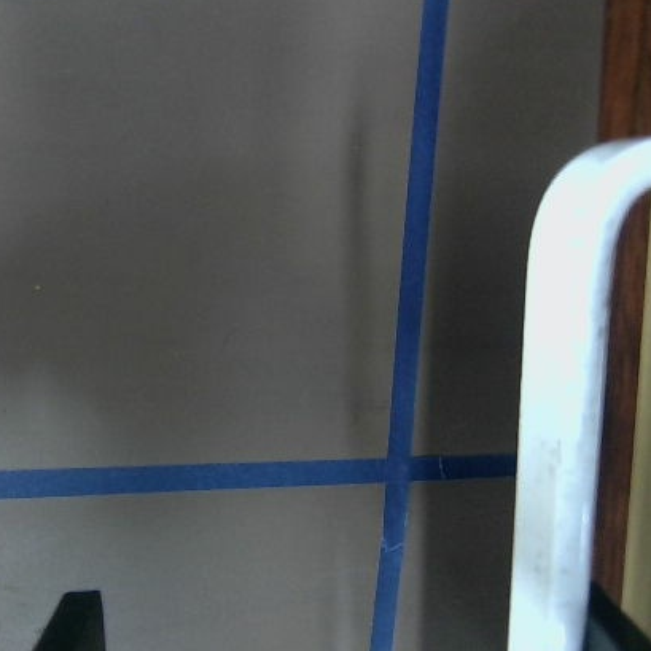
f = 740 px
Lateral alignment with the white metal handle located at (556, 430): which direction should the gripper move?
Right

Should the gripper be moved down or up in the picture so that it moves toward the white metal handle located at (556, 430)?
Up

